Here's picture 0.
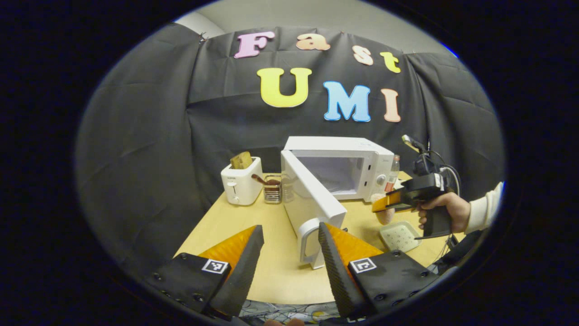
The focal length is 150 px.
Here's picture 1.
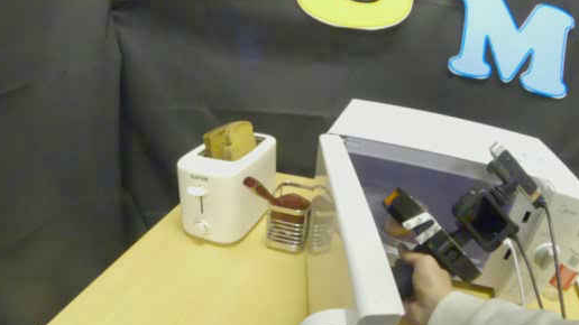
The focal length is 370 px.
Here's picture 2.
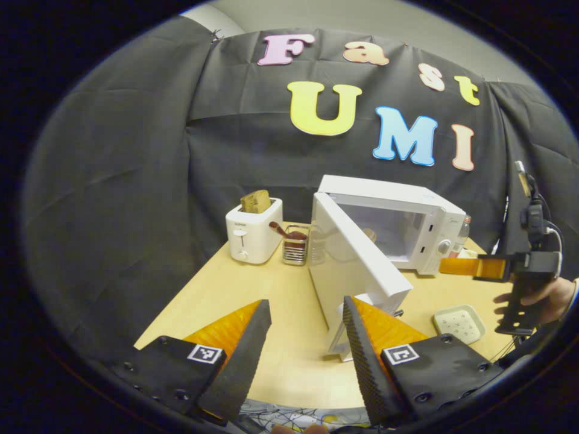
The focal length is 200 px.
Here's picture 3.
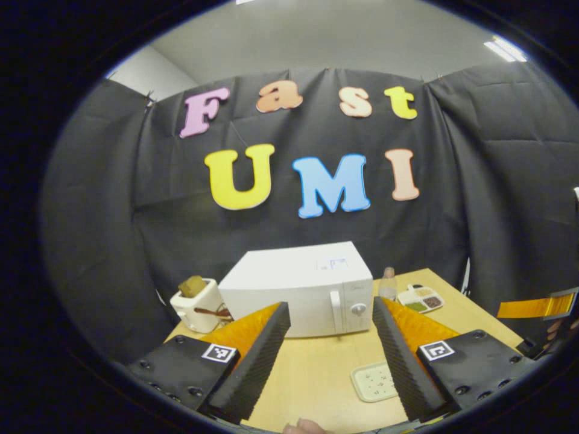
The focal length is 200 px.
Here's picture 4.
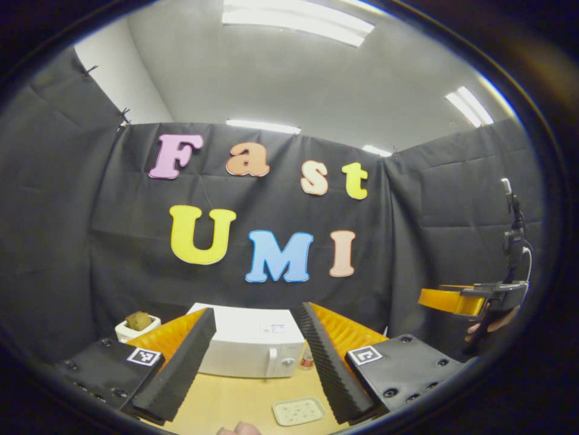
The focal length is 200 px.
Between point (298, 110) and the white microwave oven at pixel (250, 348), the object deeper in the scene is point (298, 110).
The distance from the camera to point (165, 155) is 93.6 cm.
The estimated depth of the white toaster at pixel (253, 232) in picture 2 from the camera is 53.9 cm.
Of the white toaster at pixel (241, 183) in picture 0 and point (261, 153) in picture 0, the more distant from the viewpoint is point (261, 153) in picture 0.
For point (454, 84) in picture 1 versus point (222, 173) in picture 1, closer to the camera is point (222, 173) in picture 1.
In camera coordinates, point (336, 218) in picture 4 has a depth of 122.9 cm.
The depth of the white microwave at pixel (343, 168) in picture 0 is 66.8 cm.
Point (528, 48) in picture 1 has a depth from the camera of 81.2 cm.
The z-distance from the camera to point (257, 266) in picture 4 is 100.6 cm.
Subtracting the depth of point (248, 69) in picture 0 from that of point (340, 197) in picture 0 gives -14.0 cm.
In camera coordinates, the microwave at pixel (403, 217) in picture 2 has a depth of 59.0 cm.
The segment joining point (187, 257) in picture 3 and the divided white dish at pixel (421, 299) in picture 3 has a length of 113.3 cm.
